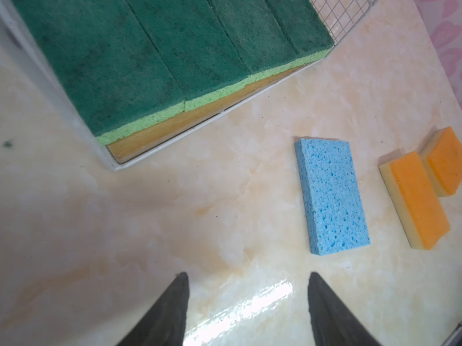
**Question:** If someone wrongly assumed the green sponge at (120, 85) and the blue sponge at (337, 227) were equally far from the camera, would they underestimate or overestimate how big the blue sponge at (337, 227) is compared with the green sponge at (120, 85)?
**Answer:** underestimate

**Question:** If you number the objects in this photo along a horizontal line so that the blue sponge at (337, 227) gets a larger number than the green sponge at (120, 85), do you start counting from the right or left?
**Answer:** left

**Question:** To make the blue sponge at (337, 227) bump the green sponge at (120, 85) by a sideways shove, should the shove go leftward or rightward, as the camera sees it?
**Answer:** leftward

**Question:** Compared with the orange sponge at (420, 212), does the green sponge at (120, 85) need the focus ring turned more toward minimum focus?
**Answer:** yes

